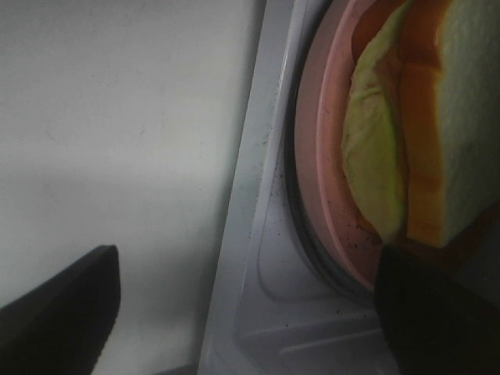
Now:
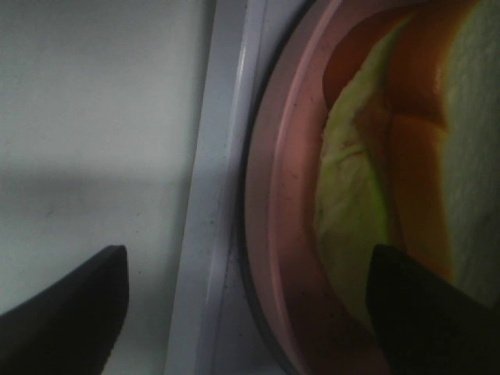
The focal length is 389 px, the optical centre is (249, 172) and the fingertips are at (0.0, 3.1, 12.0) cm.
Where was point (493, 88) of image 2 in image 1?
[477, 47]
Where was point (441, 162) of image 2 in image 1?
[438, 96]
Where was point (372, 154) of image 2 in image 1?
[387, 94]
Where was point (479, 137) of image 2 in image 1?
[466, 82]
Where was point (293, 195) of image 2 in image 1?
[326, 126]
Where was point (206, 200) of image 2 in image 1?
[259, 127]
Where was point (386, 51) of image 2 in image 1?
[400, 17]
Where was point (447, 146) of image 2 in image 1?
[442, 84]
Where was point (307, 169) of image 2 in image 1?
[337, 107]
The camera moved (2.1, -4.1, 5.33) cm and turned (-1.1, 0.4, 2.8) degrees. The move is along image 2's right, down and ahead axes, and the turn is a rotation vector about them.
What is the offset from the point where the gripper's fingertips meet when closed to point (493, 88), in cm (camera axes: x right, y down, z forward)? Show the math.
In image 1: (477, 47)
Lens distortion: small
With the camera's turn undone = (477, 47) rotated by (1.1, -0.4, -2.8) degrees = (468, 28)
Shift in y = 28 - 88 = -60 px
Pixels from centre = 28 - 172 = -144 px
Depth = (focal length * move down - pixels from centre * move ahead) / shift = (389 * (-4.1) - (-144) * 5.33) / (-60) = (-1594.9 - (-767.52)) / (-60) = -827.38 / (-60) = 13.8 cm
Right of the camera = (x - centre x) * depth / focal length = (493 - 249) * 13.8 / 389 = 8.7 cm
Down from the camera = (y - centre y) * depth / focal length = (88 - 172) * 13.8 / 389 = -3.0 cm
From the fingertips = (right, down, depth) - fingertips = (8.7, -3.0, 13.8) - (0.0, 3.1, 12.0) = (8.7, -6.1, 1.8) cm
Would closing now pinch that exact spot? no
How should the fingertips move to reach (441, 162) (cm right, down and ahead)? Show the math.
In image 1: (438, 96)
Lens distortion: small
With the camera's turn undone = (438, 96) rotated by (1.1, -0.4, -2.8) degrees = (431, 79)
Shift in y = 79 - 162 = -83 px
Pixels from centre = 79 - 172 = -93 px
Depth = (focal length * move down - pixels from centre * move ahead) / shift = (389 * (-4.1) - (-93) * 5.33) / (-83) = (-1594.9 - (-495.69)) / (-83) = -1099.21 / (-83) = 13.2 cm
Right of the camera = (x - centre x) * depth / focal length = (441 - 249) * 13.2 / 389 = 6.5 cm
Down from the camera = (y - centre y) * depth / focal length = (162 - 172) * 13.2 / 389 = -0.3 cm
From the fingertips = (right, down, depth) - fingertips = (6.5, -0.3, 13.2) - (0.0, 3.1, 12.0) = (6.5, -3.4, 1.2) cm
Would closing now pinch that exact spot? no
